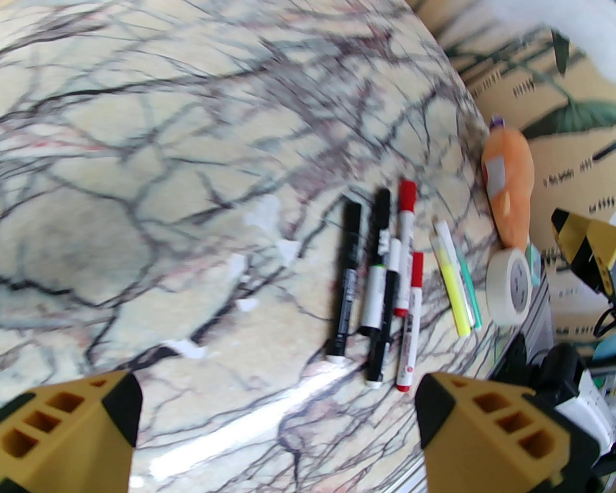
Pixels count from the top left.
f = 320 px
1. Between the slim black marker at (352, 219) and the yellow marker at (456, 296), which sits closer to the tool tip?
slim black marker
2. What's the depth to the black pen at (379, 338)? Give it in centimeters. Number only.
27
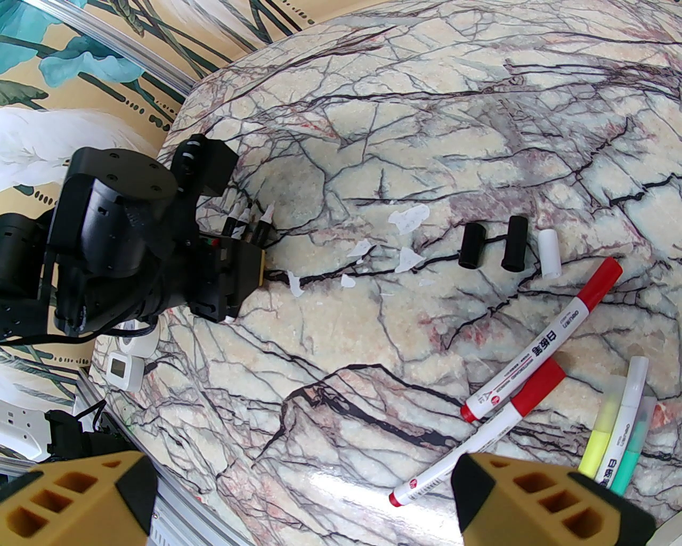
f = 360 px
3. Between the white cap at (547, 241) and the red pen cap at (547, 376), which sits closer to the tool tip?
red pen cap
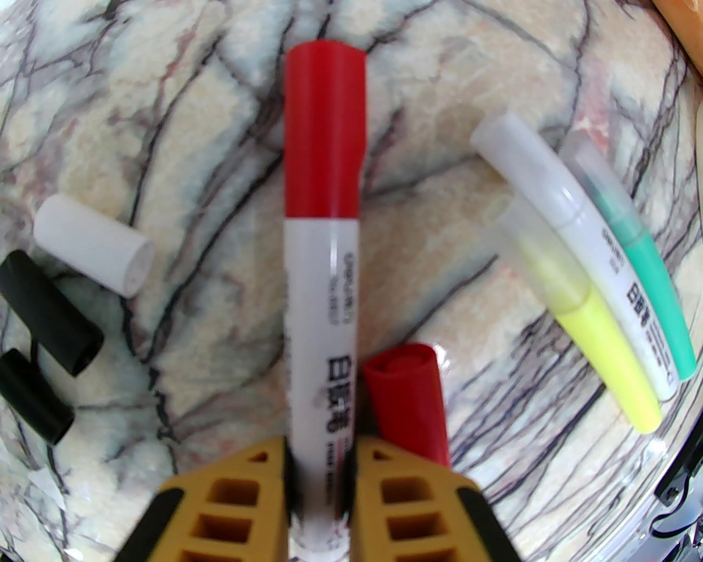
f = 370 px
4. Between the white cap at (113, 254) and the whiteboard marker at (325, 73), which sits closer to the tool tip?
white cap
